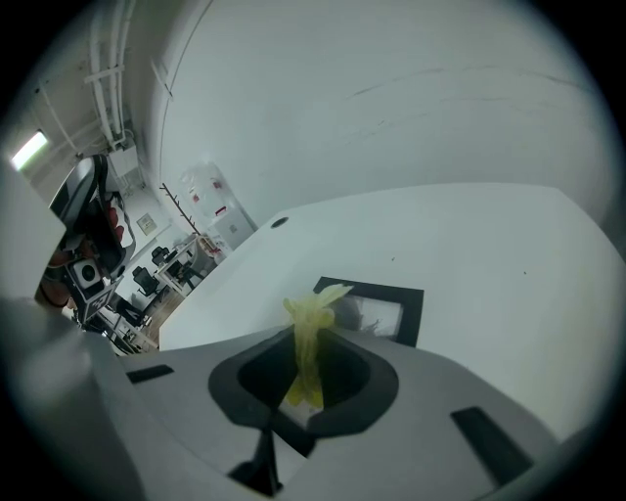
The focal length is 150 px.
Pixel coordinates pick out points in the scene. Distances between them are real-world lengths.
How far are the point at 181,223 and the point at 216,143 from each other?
8.692 ft

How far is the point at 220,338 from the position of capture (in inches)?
7.33

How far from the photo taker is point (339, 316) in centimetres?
13.5

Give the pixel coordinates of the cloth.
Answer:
(309, 337)

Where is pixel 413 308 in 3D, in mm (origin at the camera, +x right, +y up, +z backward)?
(87, -50, -108)

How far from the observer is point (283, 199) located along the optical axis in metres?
0.885

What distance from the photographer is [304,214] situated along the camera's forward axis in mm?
441

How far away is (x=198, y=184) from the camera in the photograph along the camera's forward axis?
916 mm

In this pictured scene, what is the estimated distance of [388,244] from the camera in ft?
0.649

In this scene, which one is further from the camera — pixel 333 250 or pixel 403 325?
pixel 333 250

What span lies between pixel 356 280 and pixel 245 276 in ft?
0.766

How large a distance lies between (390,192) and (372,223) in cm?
14.6

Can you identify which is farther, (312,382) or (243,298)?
(243,298)

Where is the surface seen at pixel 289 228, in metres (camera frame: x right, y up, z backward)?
(-0.065, 0.063, -0.407)

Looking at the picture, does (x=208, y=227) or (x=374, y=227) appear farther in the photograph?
(x=208, y=227)

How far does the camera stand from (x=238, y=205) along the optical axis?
3.797 ft

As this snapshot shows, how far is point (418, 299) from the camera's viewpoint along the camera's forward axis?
0.112 metres

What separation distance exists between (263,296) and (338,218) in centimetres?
22.5
